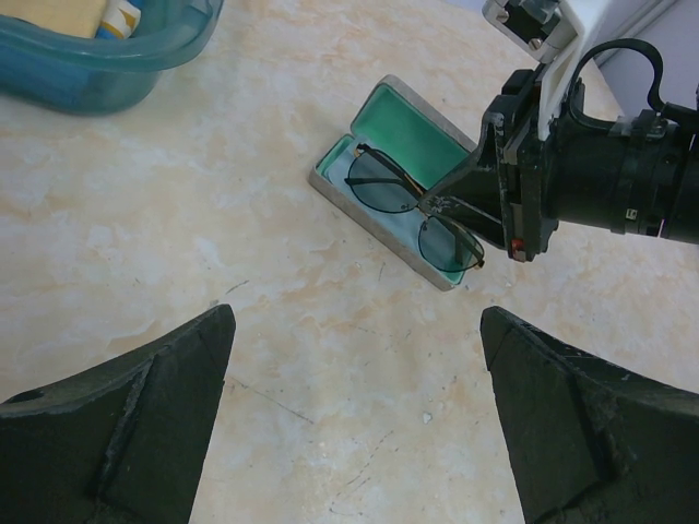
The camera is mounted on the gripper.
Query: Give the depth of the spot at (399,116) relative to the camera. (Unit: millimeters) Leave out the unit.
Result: 351
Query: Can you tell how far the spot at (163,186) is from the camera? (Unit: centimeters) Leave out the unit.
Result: 30.3
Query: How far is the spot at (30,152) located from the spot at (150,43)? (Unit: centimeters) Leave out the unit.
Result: 10.9
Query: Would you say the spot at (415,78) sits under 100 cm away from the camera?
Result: yes
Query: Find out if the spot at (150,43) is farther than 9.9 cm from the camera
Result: yes
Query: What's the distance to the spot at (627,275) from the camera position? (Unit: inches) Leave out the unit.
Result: 20.9
